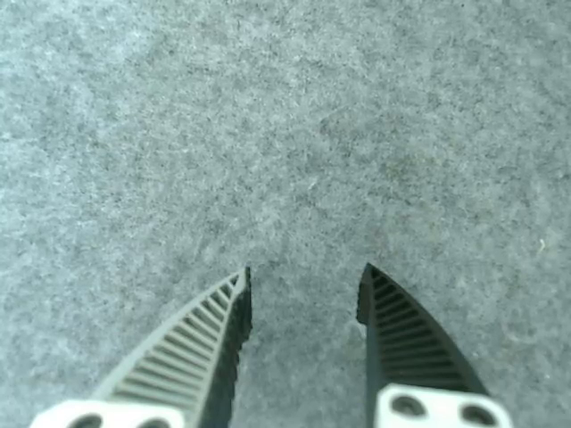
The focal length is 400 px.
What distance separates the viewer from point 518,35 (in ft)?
0.599

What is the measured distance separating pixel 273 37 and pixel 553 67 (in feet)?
0.427

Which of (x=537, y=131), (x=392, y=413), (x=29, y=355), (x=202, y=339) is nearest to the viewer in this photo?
(x=392, y=413)

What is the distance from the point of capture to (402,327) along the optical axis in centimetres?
9.7

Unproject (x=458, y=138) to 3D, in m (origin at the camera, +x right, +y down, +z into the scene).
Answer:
(0.073, -0.032, 0.169)

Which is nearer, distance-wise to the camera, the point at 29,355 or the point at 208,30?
the point at 29,355

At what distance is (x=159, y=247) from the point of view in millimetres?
140

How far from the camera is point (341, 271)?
15.2 centimetres

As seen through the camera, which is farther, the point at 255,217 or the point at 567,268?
the point at 567,268

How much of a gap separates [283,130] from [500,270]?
10.5 cm

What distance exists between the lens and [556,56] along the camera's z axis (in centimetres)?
18.5

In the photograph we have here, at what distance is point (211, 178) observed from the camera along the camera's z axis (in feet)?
0.482

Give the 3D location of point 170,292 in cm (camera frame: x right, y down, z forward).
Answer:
(-3.9, 2.7, 13.9)

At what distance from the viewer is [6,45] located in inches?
5.47

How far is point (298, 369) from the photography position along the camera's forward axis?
14.4 centimetres

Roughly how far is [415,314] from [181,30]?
0.421 ft

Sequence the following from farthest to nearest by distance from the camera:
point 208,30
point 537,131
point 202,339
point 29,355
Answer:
point 537,131 → point 208,30 → point 29,355 → point 202,339

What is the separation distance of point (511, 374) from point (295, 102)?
0.137 meters

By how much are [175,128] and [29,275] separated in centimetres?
6.9

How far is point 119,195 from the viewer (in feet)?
0.459

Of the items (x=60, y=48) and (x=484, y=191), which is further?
(x=484, y=191)

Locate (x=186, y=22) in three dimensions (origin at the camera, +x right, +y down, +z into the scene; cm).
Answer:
(-3.6, -7.2, 15.3)

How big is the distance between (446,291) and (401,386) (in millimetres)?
92
